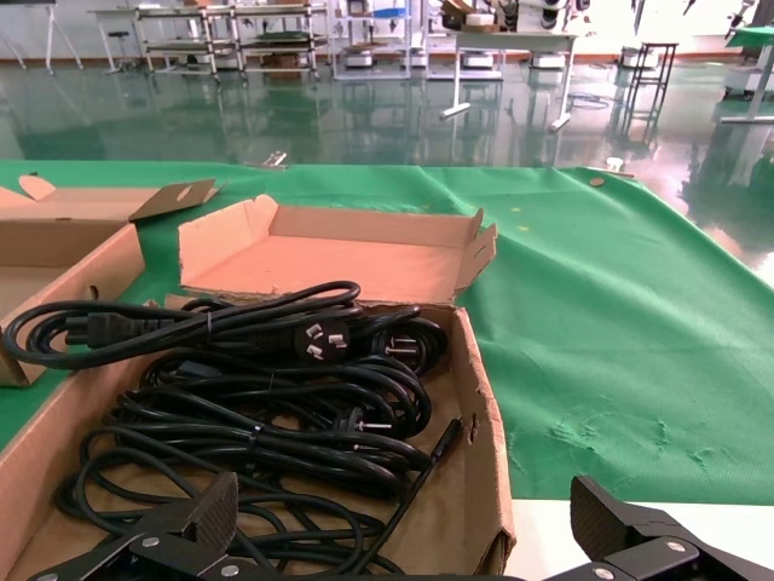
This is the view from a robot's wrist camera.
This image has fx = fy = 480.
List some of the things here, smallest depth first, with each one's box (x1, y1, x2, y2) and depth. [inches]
white workbench: [506, 500, 774, 581], 9.1 in
open cardboard box: [0, 196, 515, 581], 9.5 in
open cardboard box: [0, 176, 216, 386], 18.4 in
white workbench: [441, 33, 577, 131], 114.8 in
metal rack cart: [235, 4, 328, 79], 160.7 in
metal rack cart: [328, 0, 411, 80], 164.7 in
metal rack cart: [415, 0, 506, 80], 166.2 in
metal rack cart: [135, 6, 243, 81], 168.8 in
black metal stool: [108, 30, 131, 71], 185.0 in

